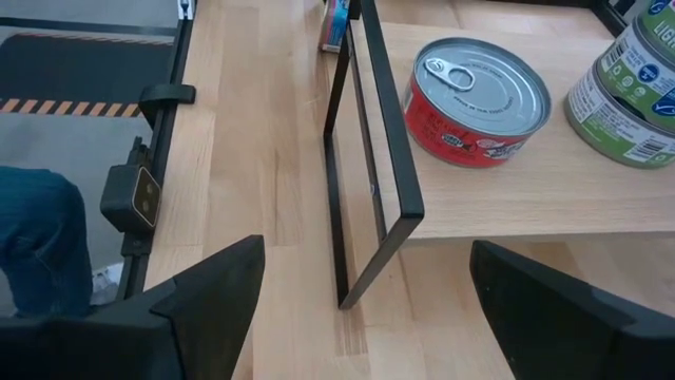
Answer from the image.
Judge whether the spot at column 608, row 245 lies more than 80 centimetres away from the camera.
nope
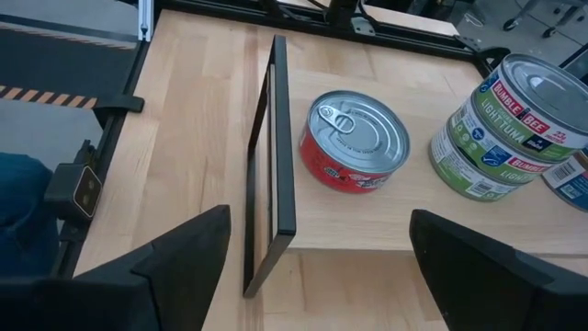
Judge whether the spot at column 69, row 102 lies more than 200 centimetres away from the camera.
nope
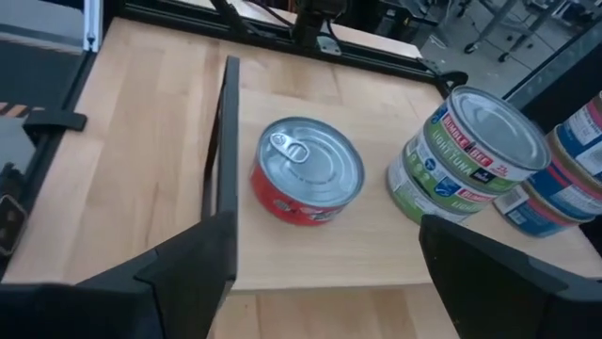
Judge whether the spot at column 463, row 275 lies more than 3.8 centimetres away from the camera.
yep
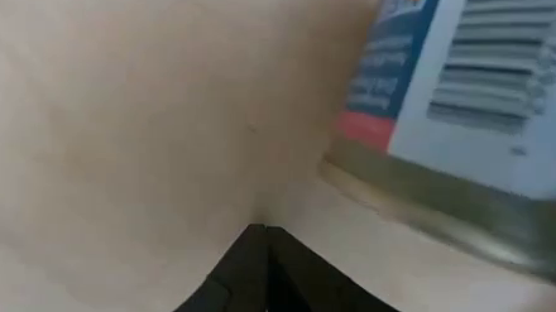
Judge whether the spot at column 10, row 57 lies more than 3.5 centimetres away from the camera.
yep
